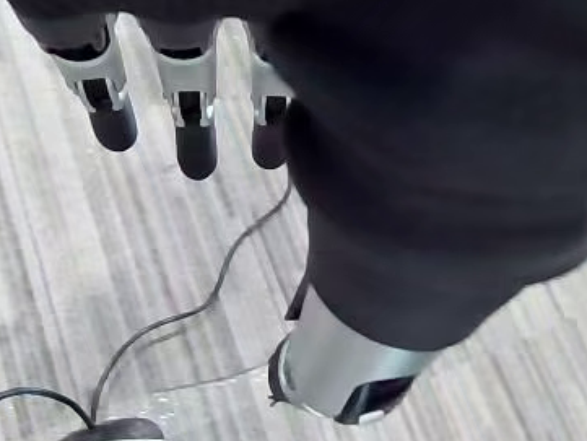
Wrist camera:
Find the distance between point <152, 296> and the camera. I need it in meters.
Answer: 0.615
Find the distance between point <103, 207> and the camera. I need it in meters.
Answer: 0.621
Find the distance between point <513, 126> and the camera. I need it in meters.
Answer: 0.076
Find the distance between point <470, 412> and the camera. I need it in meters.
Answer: 0.776
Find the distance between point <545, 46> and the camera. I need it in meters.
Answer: 0.068
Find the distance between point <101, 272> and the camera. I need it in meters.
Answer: 0.595
